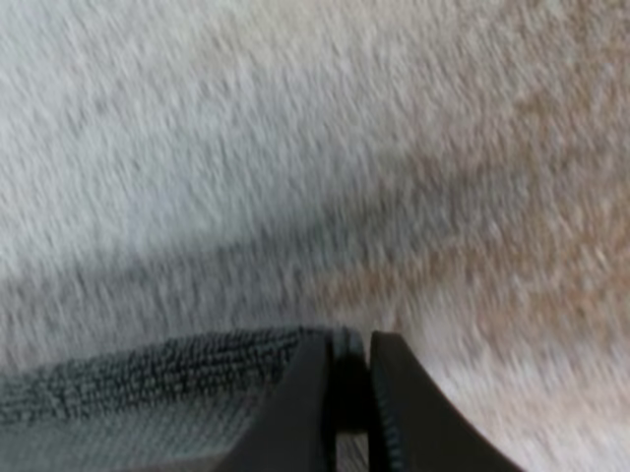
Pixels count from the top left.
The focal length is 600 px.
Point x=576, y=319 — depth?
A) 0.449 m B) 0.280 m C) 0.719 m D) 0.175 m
D)
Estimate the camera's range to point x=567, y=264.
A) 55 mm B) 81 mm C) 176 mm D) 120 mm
C)
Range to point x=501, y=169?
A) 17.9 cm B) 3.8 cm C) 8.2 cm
A)
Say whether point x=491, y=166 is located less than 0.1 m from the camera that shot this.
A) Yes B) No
B)
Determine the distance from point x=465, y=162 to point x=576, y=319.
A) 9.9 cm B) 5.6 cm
B)
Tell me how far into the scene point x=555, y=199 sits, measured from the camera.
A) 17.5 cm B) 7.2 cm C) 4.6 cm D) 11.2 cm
A)
